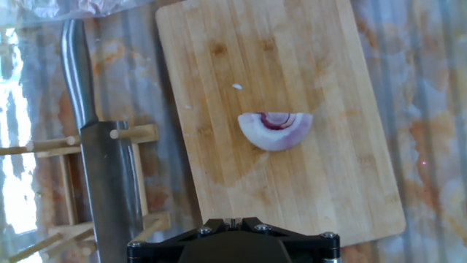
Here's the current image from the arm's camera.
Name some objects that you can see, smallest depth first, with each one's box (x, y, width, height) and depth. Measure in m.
red onion piece: [238, 113, 75, 38], 0.376 m
kitchen knife: [61, 20, 82, 243], 0.387 m
wooden cutting board: [156, 0, 250, 245], 0.410 m
wooden rack: [0, 124, 171, 139], 0.426 m

